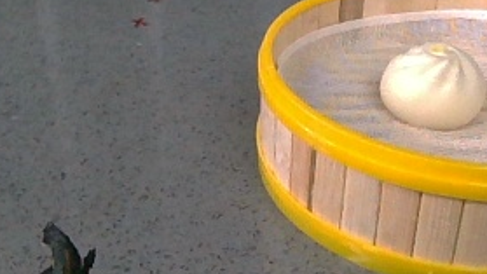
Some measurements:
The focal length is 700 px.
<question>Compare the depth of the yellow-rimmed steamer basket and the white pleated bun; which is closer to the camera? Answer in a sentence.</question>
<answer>Between the yellow-rimmed steamer basket and the white pleated bun, the one closer to the camera is the yellow-rimmed steamer basket.</answer>
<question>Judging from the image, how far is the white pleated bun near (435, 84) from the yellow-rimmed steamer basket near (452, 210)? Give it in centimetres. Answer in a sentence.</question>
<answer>The estimated distance from the yellow-rimmed steamer basket to the white pleated bun is 9.4 centimeters.</answer>
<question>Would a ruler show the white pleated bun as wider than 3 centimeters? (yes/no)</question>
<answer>yes</answer>
